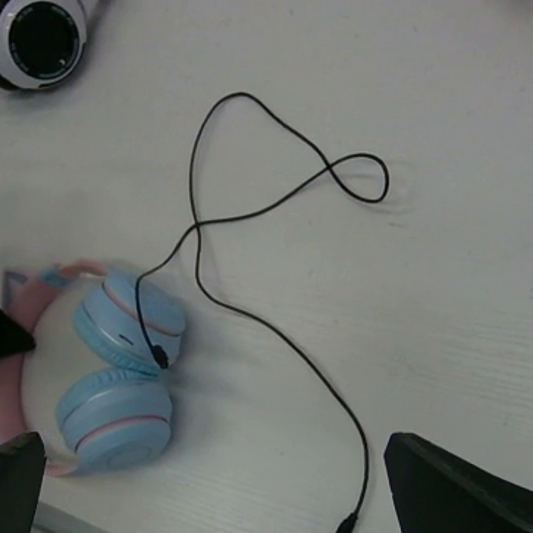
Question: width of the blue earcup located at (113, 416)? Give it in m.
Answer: 0.079m

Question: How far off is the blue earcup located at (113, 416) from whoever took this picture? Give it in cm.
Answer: 38.5cm

